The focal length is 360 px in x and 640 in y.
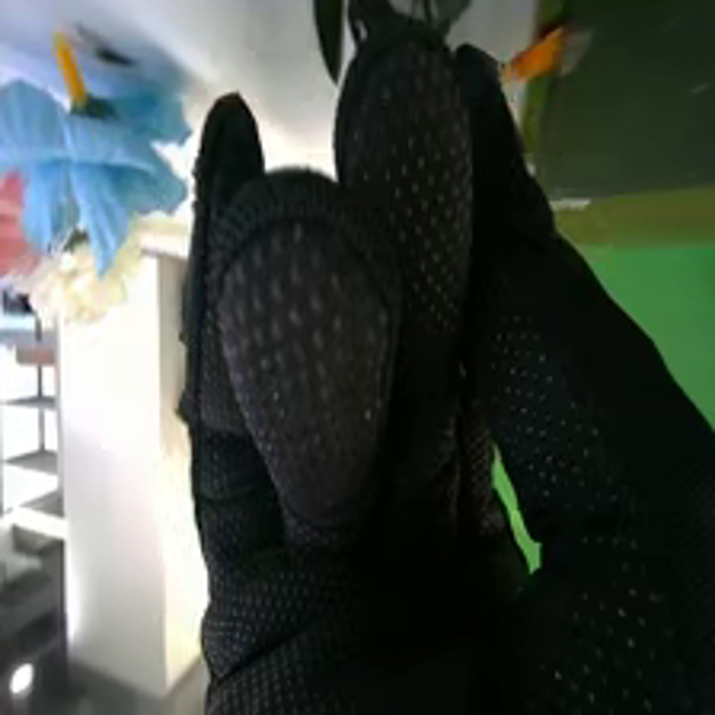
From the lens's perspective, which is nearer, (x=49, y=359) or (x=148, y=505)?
(x=148, y=505)

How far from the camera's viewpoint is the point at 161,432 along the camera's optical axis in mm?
2758

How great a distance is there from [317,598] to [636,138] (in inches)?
5.66

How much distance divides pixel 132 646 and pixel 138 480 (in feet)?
2.55

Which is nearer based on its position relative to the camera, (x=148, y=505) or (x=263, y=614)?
(x=263, y=614)

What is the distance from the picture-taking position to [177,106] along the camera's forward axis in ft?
0.39

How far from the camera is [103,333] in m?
2.87

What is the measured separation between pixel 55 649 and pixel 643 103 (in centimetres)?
448.8

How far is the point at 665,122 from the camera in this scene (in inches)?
4.75

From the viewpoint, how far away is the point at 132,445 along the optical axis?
2.83 m

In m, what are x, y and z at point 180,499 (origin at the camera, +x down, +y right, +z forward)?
(0.663, -1.475, 2.926)

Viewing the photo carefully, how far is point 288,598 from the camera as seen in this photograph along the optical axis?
7.2 cm

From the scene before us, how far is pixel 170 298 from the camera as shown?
9.215ft

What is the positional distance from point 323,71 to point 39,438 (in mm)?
5180

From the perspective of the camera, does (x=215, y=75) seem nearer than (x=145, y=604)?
Yes

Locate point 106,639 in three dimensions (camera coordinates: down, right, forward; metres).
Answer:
(1.323, -2.098, 2.948)

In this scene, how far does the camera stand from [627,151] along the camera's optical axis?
0.14 meters
